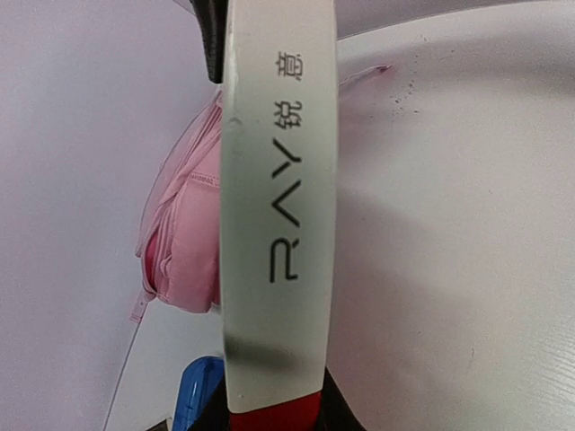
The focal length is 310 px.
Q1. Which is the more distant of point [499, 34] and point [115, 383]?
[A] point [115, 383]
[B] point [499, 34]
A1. [A]

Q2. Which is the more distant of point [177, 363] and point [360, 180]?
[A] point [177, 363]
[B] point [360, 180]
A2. [A]

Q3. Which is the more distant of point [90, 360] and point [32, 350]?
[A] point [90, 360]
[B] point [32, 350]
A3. [A]

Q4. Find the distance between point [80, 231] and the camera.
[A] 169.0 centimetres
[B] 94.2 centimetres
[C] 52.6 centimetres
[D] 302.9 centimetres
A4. [C]

